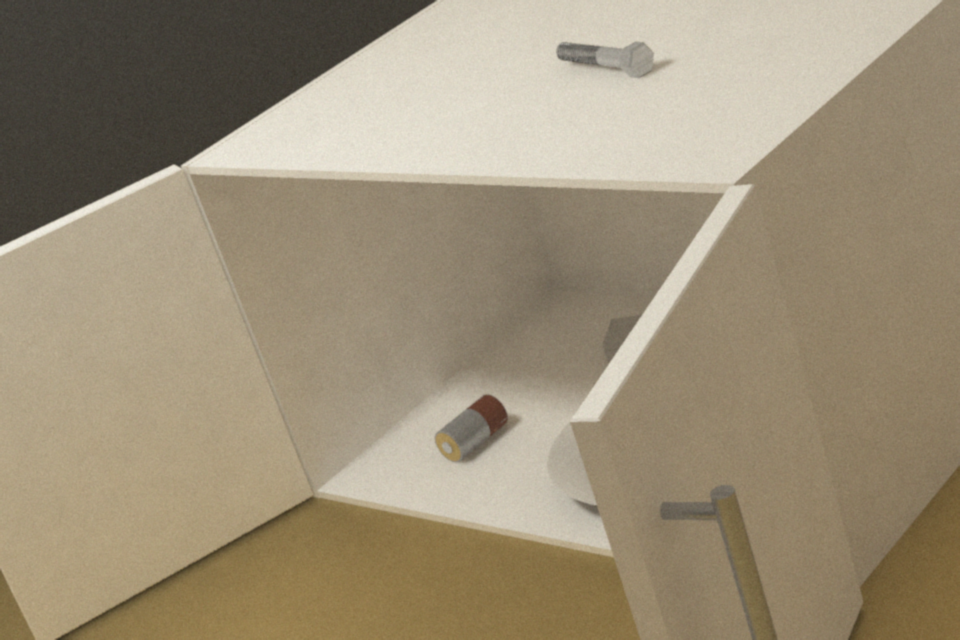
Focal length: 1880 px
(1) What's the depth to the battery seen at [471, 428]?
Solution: about 1.31 meters
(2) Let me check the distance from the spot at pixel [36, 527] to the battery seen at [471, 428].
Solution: about 0.30 meters
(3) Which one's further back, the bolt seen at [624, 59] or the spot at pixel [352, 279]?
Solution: the spot at pixel [352, 279]
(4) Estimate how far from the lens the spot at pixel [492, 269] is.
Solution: about 1.46 meters
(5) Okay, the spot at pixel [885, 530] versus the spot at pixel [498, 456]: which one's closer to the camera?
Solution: the spot at pixel [885, 530]
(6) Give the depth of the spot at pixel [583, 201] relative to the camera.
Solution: about 1.44 meters
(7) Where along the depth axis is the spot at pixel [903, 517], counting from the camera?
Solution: about 1.09 meters
